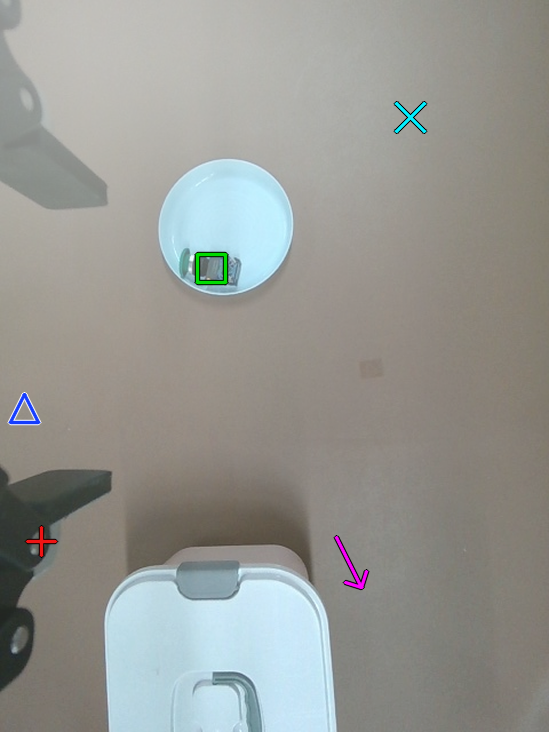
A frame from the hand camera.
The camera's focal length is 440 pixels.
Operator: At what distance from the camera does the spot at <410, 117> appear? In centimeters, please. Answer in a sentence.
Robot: Measured from the camera, the spot at <410, 117> is 58.9 centimetres away.
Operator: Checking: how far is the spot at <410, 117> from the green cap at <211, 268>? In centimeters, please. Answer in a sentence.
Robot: The distance separating the spot at <410, 117> and the green cap at <211, 268> is roughly 33.5 centimetres.
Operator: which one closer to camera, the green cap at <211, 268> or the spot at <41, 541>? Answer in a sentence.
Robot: Looking at the green cap at <211, 268> and the spot at <41, 541>, the camera sits closer to the spot at <41, 541>.
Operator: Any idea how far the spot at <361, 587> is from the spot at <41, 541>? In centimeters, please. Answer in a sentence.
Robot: Between the spot at <361, 587> and the spot at <41, 541>, the distance is 56.9 centimetres.
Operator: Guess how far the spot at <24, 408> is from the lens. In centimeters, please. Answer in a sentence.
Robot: Measured from the camera, the spot at <24, 408> is 63.9 centimetres away.
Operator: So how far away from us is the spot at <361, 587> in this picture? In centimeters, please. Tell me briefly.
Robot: The spot at <361, 587> is at a depth of 58.5 centimetres.
